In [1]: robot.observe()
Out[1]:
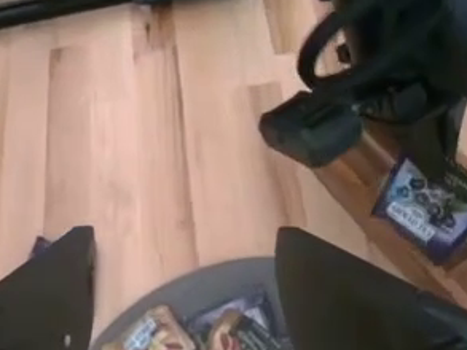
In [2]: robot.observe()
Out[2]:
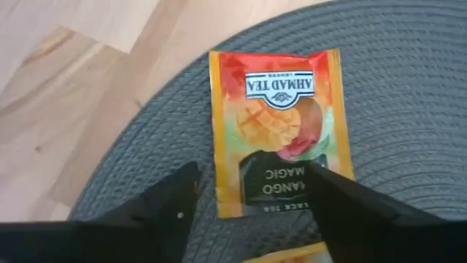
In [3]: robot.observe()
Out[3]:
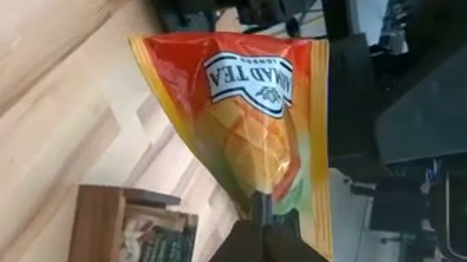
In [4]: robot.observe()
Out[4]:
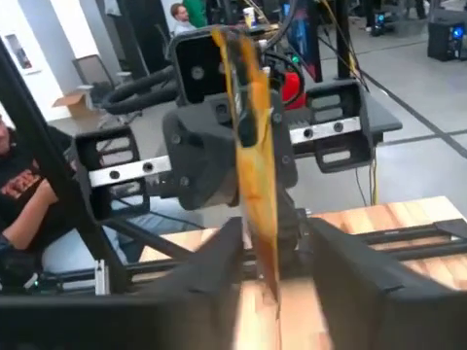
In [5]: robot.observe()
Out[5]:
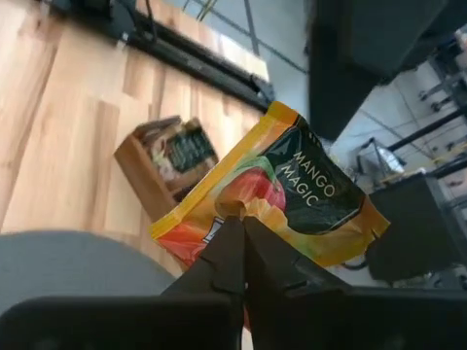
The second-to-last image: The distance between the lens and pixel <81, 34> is 182.9 inches.
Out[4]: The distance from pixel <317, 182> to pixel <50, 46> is 166.8 inches.
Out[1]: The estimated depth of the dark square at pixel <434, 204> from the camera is 14.7 inches.
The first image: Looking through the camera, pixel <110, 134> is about 19.2 inches away.
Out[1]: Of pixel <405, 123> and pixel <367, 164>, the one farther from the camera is pixel <367, 164>.
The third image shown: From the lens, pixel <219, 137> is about 4.5 inches away.
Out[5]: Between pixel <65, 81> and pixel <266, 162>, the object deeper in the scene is pixel <65, 81>.
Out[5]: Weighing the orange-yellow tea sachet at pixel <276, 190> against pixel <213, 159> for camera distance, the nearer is the orange-yellow tea sachet at pixel <276, 190>.
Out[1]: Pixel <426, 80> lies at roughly 11.6 inches from the camera.
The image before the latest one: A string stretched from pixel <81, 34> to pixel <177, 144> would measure 210.9 inches.
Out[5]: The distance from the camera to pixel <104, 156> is 14.6 inches.
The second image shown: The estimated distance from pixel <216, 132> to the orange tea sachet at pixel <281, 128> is 1.2 inches.
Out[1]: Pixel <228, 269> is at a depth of 16.9 inches.
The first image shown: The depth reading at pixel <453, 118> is 12.9 inches.
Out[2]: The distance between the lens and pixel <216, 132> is 4.2 inches.
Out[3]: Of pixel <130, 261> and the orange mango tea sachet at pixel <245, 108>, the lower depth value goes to the orange mango tea sachet at pixel <245, 108>.
